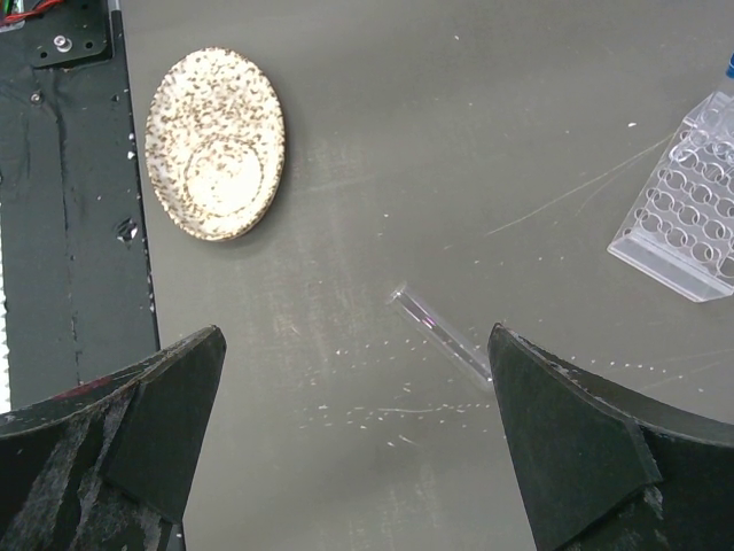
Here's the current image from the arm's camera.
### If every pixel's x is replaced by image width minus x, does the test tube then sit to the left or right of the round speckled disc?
Left

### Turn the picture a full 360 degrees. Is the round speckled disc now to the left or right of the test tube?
Left

